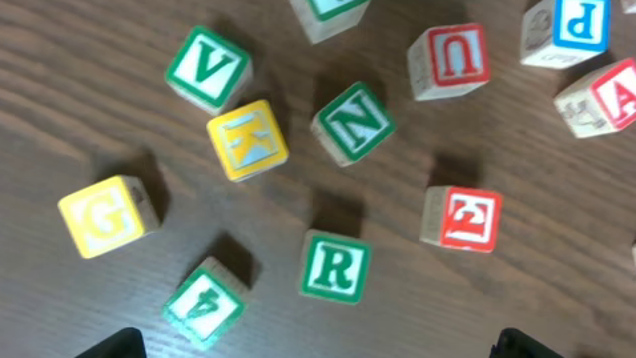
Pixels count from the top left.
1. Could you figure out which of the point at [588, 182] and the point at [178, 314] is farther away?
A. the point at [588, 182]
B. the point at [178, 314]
A. the point at [588, 182]
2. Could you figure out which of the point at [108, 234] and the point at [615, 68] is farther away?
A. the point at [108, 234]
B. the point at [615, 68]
B. the point at [615, 68]
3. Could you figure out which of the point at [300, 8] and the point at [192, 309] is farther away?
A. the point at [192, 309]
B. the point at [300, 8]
B. the point at [300, 8]
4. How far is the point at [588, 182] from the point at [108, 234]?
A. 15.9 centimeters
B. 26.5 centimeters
B. 26.5 centimeters
